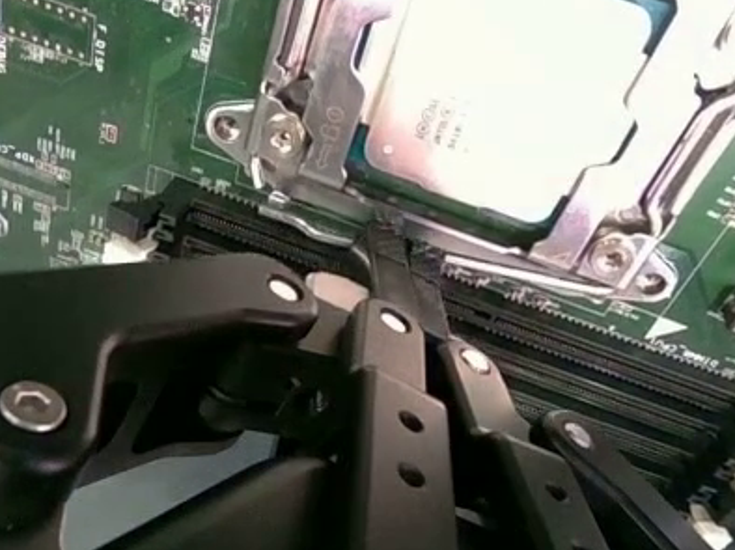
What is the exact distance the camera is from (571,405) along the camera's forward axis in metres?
0.176

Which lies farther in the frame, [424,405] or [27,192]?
[27,192]

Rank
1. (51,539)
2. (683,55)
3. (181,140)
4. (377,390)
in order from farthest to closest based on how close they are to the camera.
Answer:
(181,140) > (683,55) > (377,390) > (51,539)

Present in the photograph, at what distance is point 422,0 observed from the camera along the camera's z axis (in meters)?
0.127

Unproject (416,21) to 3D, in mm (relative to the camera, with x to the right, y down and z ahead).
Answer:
(8, -43, 129)

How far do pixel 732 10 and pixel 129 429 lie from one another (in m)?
0.113

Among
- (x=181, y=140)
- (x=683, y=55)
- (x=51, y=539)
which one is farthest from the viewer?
(x=181, y=140)

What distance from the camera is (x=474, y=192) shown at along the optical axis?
0.144 meters

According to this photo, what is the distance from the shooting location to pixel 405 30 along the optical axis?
0.130m

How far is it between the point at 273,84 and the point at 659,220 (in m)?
0.078

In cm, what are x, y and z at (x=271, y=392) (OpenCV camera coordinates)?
(-1.4, 1.7, 10.7)

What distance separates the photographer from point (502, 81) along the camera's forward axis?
132 millimetres

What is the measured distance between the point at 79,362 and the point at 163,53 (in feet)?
0.292

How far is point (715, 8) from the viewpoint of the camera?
12.3cm

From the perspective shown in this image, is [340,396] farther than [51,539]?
Yes

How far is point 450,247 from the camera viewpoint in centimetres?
15.8

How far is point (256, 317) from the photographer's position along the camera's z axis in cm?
10.1

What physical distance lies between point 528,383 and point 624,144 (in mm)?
62

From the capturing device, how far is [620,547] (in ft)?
0.333

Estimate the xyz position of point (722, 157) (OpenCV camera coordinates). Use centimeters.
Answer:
(6.6, -2.2, 14.1)

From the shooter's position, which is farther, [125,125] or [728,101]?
[125,125]

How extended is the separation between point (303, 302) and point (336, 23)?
2.12 inches

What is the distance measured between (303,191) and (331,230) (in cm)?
1.1
